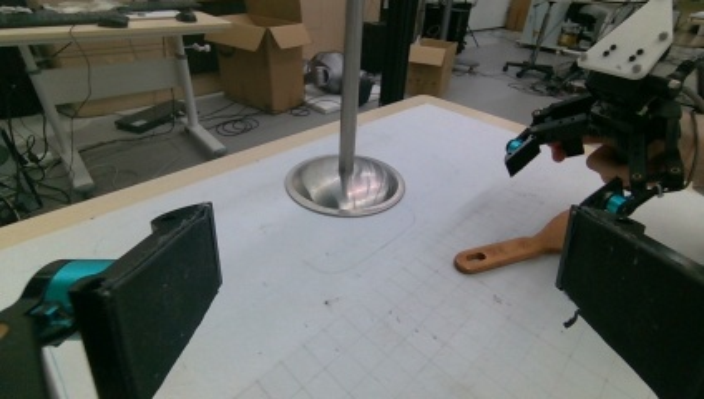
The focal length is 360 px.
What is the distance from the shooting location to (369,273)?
329mm

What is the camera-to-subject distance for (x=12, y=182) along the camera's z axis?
1.298 meters

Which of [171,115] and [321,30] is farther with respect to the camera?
[321,30]

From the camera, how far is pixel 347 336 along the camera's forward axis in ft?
0.895

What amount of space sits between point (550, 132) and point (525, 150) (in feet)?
0.088

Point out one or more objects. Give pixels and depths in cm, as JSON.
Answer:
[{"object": "utensil", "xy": [505, 251], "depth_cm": 34.9}]

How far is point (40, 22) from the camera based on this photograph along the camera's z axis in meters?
1.192

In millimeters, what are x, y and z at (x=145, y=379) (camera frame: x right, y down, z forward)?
(-34, 30, 59)

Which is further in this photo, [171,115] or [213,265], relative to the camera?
[171,115]

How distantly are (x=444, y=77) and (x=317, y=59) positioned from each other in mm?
966

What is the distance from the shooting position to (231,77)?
8.073 ft

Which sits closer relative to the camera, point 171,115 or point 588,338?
point 588,338

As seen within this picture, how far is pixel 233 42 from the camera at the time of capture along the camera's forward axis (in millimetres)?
2219

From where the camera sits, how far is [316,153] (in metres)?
0.526

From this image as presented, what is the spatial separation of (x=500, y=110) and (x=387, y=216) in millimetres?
2633

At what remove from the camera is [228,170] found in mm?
473

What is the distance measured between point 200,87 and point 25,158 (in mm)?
1138

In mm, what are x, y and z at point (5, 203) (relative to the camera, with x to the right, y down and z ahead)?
(-1234, 15, 1275)
